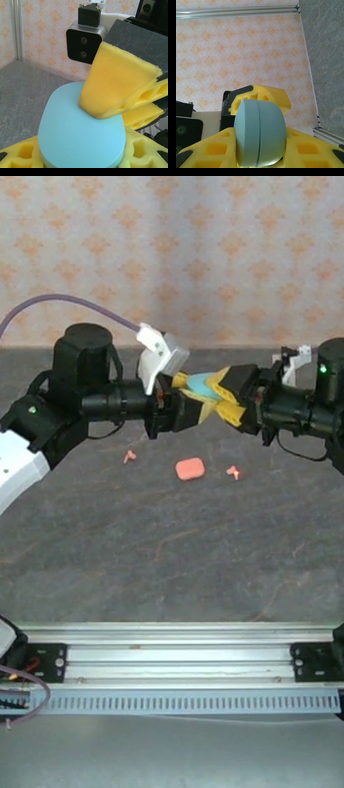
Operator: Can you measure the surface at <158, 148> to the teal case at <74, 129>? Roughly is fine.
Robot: 0.04 m
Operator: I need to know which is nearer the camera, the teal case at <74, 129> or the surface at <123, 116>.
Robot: the teal case at <74, 129>
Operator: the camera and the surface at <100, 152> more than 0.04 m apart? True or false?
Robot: true
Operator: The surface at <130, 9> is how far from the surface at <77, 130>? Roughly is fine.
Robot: 0.59 m
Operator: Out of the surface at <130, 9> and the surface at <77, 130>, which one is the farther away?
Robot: the surface at <130, 9>
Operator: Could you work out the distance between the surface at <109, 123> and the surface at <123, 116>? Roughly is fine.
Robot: 0.04 m
